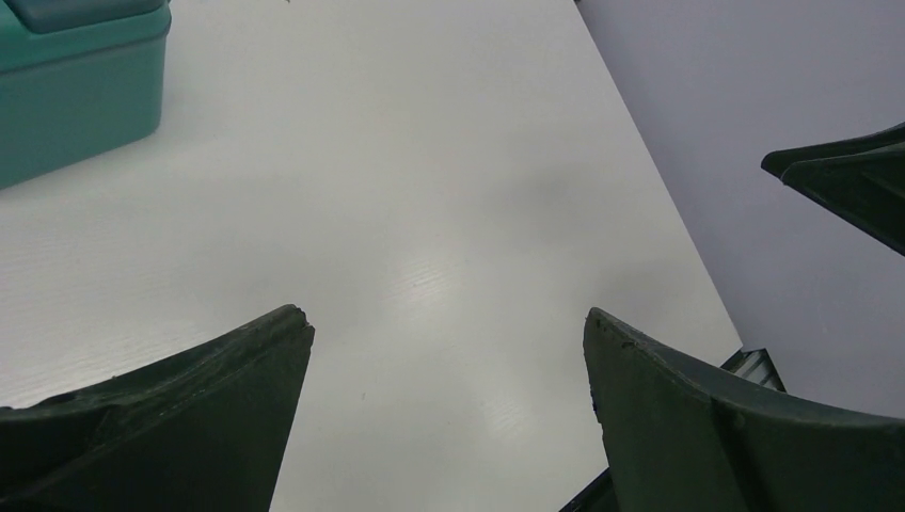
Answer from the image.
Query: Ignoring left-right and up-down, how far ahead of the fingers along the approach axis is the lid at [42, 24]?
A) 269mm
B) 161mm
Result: B)
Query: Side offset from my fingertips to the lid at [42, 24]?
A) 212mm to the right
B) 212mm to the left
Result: B)
